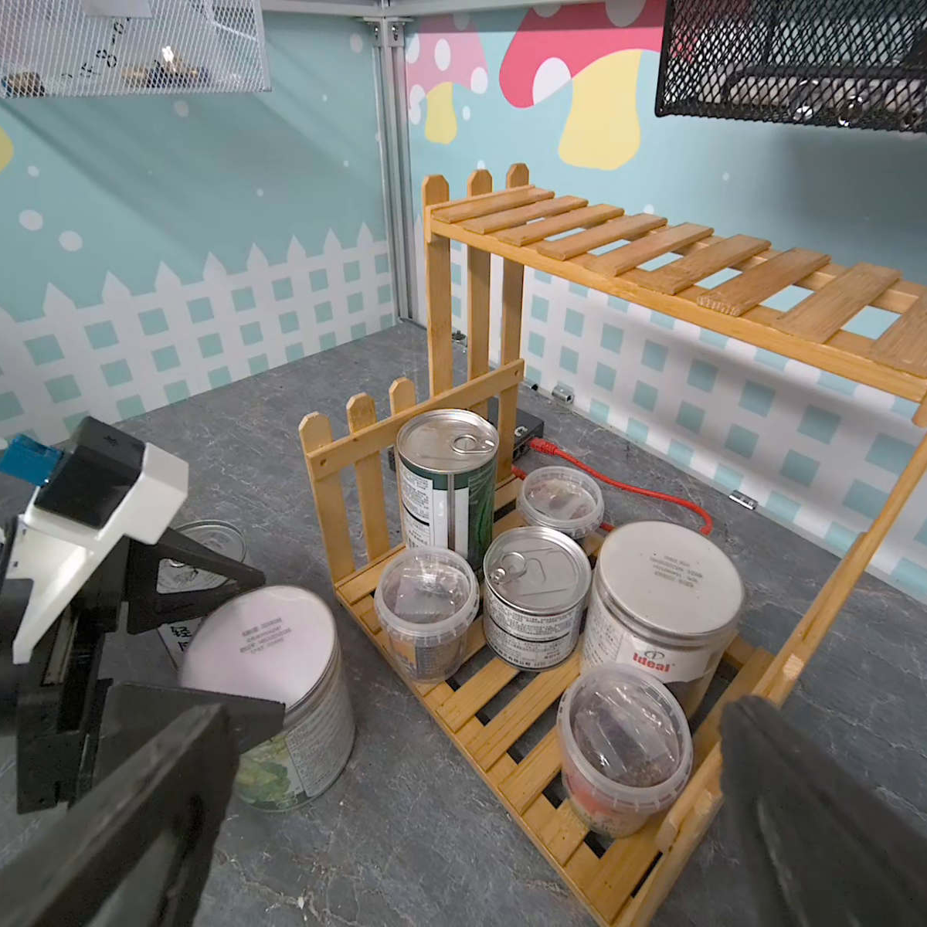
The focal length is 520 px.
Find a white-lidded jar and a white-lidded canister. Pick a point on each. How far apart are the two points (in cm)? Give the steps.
White-lidded jar: pixel (668, 584), depth: about 31.0 cm
White-lidded canister: pixel (266, 648), depth: about 29.7 cm
Gap in the image plane: about 23.7 cm
Depth gap = 31.0 - 29.7 = 1.3 cm
Distance = sqrt(gap in the image plane^2 + depth gap^2) = sqrt(23.7^2 + 1.3^2) = 23.7 cm
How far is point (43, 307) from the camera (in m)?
0.60
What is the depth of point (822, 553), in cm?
50.0
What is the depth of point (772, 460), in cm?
55.9
